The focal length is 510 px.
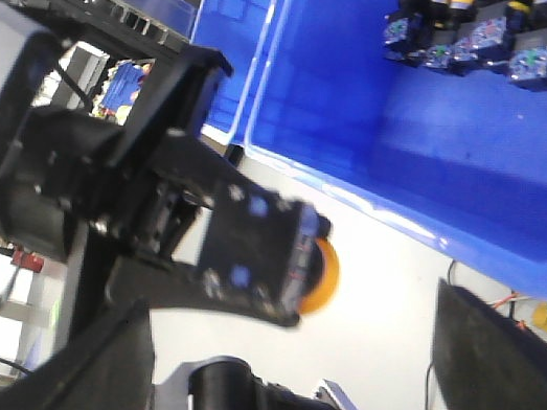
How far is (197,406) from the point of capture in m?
0.491

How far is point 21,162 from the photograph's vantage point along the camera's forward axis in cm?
21.8

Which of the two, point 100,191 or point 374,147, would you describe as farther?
point 374,147

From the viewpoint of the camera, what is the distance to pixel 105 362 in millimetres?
91

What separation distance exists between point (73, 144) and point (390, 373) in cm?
134.9

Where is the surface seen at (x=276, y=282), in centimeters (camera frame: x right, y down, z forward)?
(0.1, 2.3, 15.3)

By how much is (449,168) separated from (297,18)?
22.8 cm

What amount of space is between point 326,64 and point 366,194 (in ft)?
0.928

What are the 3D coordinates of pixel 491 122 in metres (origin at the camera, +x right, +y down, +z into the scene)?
(0.200, -0.076, 0.472)

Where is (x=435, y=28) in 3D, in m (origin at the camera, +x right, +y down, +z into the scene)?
(0.168, -0.182, 0.528)

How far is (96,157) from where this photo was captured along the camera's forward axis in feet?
0.681

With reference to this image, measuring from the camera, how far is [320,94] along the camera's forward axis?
58.5 cm

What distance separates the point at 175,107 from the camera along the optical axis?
23.2cm

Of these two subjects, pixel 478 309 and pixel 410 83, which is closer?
pixel 478 309

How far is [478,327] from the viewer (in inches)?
3.68

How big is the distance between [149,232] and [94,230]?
0.024 metres

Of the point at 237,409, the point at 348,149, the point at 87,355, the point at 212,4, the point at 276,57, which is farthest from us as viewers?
the point at 212,4

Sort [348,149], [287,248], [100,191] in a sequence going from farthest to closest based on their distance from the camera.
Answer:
[348,149] → [100,191] → [287,248]

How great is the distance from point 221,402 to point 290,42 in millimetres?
373

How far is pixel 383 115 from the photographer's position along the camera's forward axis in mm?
617

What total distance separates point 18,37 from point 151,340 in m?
0.118

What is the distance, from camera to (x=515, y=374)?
0.081m
